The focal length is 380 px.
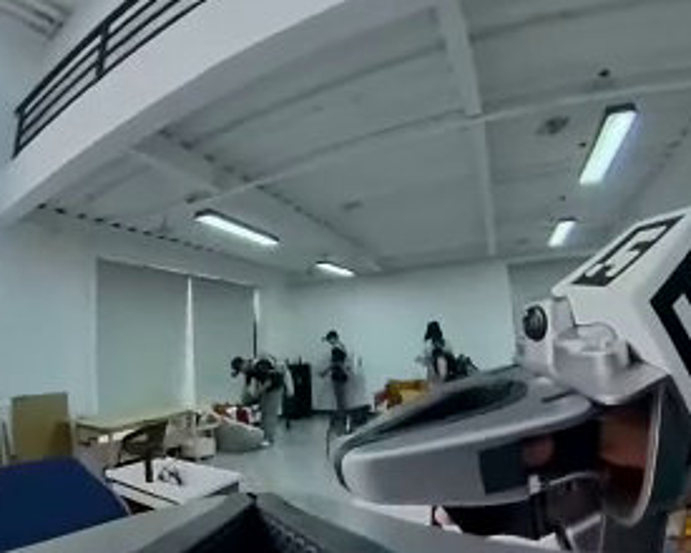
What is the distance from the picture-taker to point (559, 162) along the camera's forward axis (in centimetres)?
332.9

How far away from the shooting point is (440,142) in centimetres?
287.9

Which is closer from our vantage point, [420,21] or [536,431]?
[536,431]

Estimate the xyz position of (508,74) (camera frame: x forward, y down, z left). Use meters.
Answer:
(2.195, -1.211, -1.021)

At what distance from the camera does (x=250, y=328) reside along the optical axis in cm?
589.7

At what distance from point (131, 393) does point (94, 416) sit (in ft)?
2.11

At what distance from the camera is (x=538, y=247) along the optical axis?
512.0 cm

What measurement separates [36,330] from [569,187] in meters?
5.51

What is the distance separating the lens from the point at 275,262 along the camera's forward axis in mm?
5467

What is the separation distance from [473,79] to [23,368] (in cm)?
413.0

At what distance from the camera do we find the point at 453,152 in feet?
9.92

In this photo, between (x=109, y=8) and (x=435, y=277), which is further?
(x=435, y=277)

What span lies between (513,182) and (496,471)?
158.77 inches

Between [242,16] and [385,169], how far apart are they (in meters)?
1.96

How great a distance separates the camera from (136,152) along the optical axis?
6.903 ft

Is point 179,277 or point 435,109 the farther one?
point 179,277

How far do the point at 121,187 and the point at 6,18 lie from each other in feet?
8.67

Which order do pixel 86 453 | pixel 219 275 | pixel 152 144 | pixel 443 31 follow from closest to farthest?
pixel 443 31
pixel 152 144
pixel 86 453
pixel 219 275

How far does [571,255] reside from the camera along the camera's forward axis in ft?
16.92

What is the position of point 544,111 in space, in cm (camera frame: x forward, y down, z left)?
(256.8, -114.7, -142.1)

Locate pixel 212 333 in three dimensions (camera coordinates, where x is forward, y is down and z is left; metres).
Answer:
(5.223, 0.821, 1.919)

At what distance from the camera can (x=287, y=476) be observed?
136.41 inches

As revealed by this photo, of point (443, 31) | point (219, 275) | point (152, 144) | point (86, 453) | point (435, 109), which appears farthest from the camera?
point (219, 275)
